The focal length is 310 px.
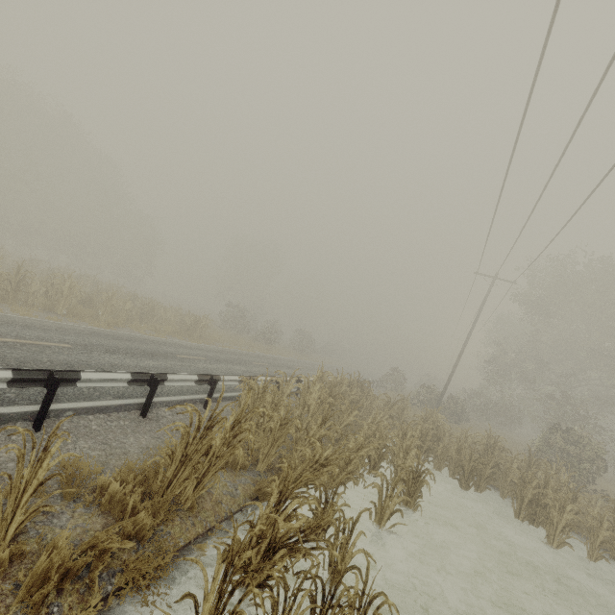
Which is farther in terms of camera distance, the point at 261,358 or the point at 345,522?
the point at 261,358

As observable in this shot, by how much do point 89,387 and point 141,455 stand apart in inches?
100

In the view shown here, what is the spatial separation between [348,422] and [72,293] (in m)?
13.6

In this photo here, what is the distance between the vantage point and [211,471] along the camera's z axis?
4383 mm

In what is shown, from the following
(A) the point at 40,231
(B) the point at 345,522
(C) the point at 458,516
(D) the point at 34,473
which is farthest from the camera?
(A) the point at 40,231

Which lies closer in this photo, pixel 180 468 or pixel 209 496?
pixel 180 468

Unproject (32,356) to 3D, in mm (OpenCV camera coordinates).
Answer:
(-6481, 1142, 7238)

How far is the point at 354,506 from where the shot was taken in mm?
7828

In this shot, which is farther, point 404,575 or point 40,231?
point 40,231

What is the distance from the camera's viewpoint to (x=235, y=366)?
15.0m

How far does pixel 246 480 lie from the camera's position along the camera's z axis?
582 cm

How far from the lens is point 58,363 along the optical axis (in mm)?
7363

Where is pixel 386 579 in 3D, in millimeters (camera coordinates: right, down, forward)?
(1447, 4973, 5613)

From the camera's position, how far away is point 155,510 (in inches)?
157

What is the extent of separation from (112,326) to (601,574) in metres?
19.8

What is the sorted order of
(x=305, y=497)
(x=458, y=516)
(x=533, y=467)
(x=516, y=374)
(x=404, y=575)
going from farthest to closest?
1. (x=516, y=374)
2. (x=533, y=467)
3. (x=458, y=516)
4. (x=404, y=575)
5. (x=305, y=497)

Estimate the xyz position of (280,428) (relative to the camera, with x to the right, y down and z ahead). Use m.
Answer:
(-0.56, 2.48, 6.31)

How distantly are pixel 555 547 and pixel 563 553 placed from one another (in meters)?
0.69

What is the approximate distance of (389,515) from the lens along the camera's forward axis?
6289 millimetres

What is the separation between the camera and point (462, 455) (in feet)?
36.1

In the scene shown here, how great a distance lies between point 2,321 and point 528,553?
16229 mm
